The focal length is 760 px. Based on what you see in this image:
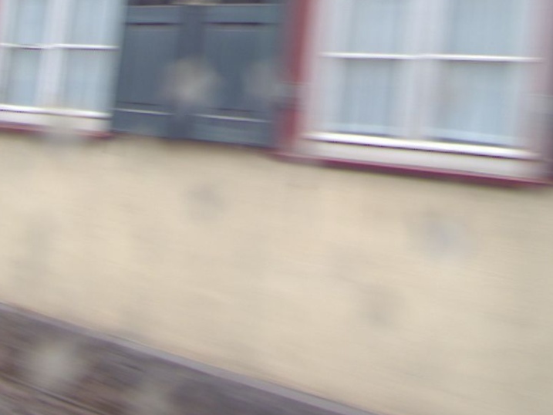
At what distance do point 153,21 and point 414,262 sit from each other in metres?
1.52

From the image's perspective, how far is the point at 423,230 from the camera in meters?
2.77

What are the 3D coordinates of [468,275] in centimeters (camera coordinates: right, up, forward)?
(65, -22, 267)

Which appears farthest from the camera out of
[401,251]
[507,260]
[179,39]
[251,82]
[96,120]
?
[96,120]

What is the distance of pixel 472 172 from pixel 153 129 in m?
1.36

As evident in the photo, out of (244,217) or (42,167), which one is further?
(42,167)

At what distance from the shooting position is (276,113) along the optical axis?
3042 mm

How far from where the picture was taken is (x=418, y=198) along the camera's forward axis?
280cm

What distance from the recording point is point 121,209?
342cm

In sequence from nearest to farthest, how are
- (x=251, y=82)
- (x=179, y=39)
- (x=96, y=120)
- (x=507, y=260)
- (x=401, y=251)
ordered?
1. (x=507, y=260)
2. (x=401, y=251)
3. (x=251, y=82)
4. (x=179, y=39)
5. (x=96, y=120)

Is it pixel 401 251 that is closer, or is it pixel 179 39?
pixel 401 251

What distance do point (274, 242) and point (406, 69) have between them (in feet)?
2.73

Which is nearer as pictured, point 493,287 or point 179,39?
point 493,287

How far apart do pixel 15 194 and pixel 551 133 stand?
255 cm

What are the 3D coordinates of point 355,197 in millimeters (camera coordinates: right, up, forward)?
(296, 42, 2910)

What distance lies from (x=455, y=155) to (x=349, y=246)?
1.67 ft

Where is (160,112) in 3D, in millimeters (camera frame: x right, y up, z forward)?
(-509, 401, 3293)

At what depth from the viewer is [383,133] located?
119 inches

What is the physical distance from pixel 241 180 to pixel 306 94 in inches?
17.1

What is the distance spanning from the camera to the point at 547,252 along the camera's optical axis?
2553 mm

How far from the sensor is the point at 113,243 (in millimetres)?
3430

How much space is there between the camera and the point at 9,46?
396cm

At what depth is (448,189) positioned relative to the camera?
8.96ft
